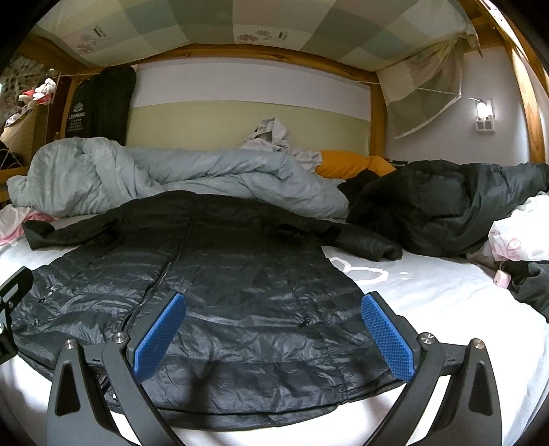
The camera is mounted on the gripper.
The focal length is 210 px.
Let me know the depth of the point at (169, 364). (Unit: centimeters) -> 12.0
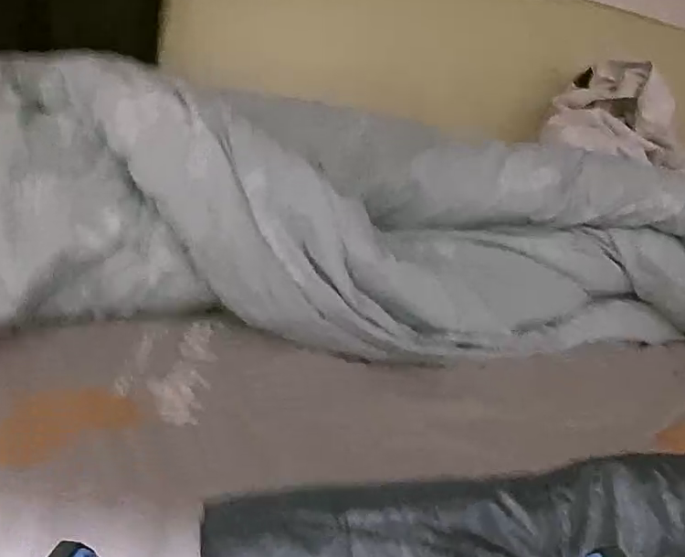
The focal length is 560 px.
Let me know the depth of the point at (484, 407). (Unit: centimeters) -> 49.9
